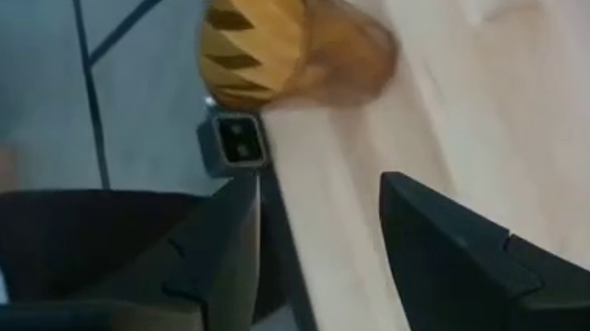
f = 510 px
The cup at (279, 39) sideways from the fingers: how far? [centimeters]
left: 1.3

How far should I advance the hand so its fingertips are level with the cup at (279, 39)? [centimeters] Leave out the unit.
18.9

